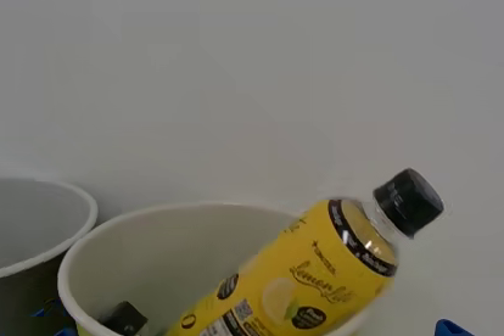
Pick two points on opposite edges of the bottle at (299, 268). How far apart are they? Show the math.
Real span ≈ 5.8 cm
Opposite edges: (276, 240), (342, 320)
Span in pixels = √((342 - 276)² + (320 - 240)²) = 104 px
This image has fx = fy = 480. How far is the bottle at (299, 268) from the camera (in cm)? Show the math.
Distance from the camera = focal length × real span / span in pixels = 480 × 5.8 / 104 = 26.8 cm
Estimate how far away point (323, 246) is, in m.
0.249
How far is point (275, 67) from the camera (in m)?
0.363
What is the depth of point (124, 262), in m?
0.373
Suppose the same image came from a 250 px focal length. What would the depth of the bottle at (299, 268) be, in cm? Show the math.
Distance from the camera = focal length × real span / span in pixels = 250 × 5.8 / 104 = 13.9 cm
